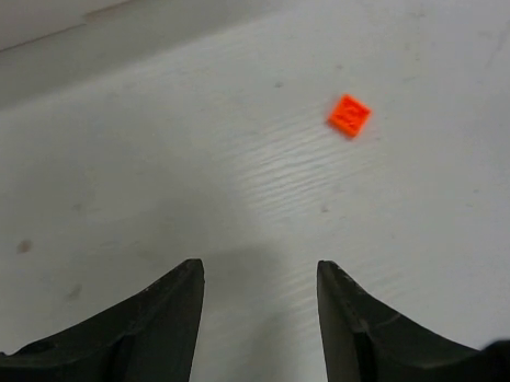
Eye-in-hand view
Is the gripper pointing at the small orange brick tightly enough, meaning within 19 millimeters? no
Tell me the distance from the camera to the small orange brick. ~202 millimeters
